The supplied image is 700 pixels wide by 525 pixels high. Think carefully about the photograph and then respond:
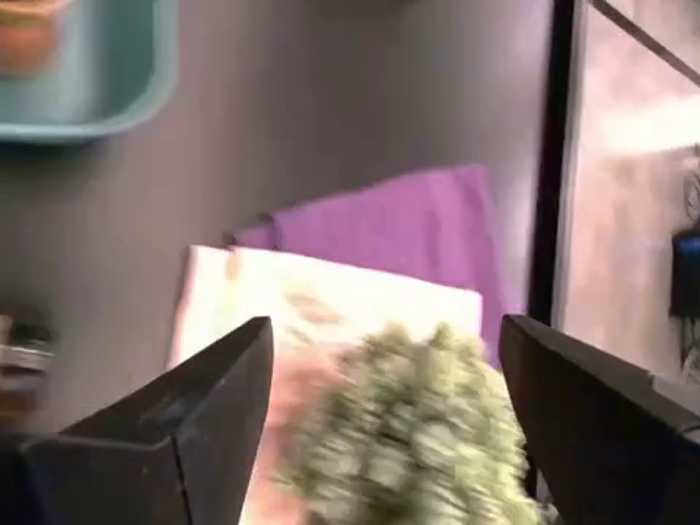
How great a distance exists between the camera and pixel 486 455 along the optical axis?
0.771 feet

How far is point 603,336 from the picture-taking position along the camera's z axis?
7.280ft

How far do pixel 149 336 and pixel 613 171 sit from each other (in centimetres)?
246.7

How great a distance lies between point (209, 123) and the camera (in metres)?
0.293

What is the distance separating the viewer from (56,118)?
0.797 ft

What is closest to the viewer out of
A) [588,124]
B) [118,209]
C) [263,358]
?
[263,358]

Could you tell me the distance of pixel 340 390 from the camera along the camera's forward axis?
253mm

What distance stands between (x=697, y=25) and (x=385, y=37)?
131.36 inches

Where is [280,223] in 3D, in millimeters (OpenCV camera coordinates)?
(-46, -25, 311)

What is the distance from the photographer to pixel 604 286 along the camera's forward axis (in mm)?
2226

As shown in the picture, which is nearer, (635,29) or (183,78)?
(183,78)

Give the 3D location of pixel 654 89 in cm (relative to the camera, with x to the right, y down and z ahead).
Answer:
(159.1, -90.5, 250.3)

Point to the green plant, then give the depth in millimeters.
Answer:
[413, 423], 234 millimeters

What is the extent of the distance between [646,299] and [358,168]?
2.597 m

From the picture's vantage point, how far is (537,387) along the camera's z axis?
0.091 m

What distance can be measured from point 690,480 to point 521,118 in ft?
1.503

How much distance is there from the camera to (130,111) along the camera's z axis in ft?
0.664

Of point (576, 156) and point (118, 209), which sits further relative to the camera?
point (576, 156)
